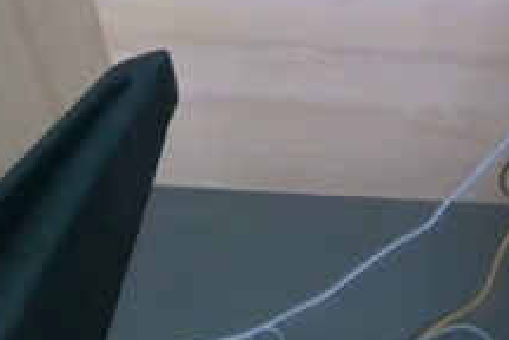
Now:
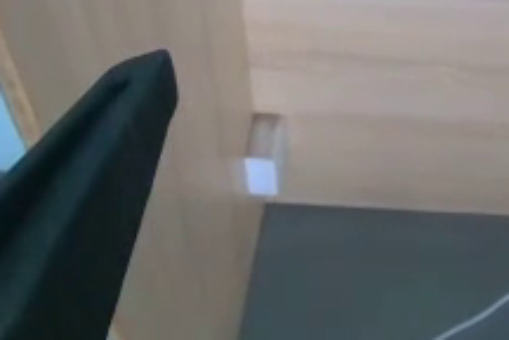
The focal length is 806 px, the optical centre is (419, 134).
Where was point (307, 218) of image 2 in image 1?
[187, 198]
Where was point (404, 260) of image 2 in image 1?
[277, 240]
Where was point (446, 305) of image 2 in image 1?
[313, 284]
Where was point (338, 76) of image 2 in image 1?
[195, 55]
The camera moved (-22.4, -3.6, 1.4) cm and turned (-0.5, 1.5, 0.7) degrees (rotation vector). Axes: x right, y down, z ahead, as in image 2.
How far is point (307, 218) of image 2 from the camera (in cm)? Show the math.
Same point in image 1: (187, 198)
Lens distortion: small
Without the rotation = (187, 198) rotated by (0.5, -1.5, -0.7) degrees = (165, 194)
Shift in x = 165 − 307 = -142 px
Pixels from centre = 165 − 419 = -254 px
Depth = (focal length × move right − pixels from centre × move ahead) / shift = (806 × (-22.4) − (-254) × 1.4) / (-142) = (-18054.4 − (-355.6)) / (-142) = -17698.8 / (-142) = 124.6 cm
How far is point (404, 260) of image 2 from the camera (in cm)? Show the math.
Same point in image 1: (277, 240)
Lens distortion: small
Without the rotation = (277, 240) rotated by (0.5, -1.5, -0.7) degrees = (257, 235)
Shift in x = 257 − 404 = -147 px
Pixels from centre = 257 − 419 = -162 px
Depth = (focal length × move right − pixels from centre × move ahead) / shift = (806 × (-22.4) − (-162) × 1.4) / (-147) = (-18054.4 − (-226.8)) / (-147) = -17827.6 / (-147) = 121.3 cm
